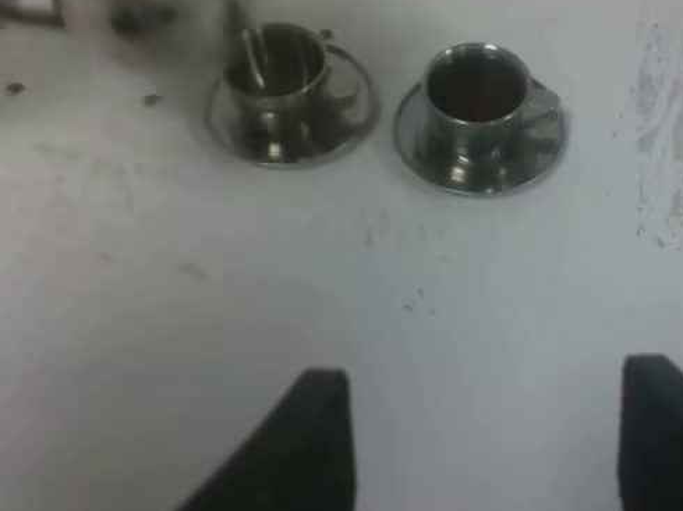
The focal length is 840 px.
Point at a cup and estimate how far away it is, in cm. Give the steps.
Location: (484, 100)
Endpoints: (434, 58), (520, 144)
Size in pixels = √((520 − 434)² + (144 − 58)²) = 122 px
Physical size ≈ 6.4 cm
Depth = focal length × physical size ÷ size in pixels = 840 × 6.4 ÷ 122 = 44.1 cm
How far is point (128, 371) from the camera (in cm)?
37.8
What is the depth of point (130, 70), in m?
0.495
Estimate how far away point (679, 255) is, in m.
0.420
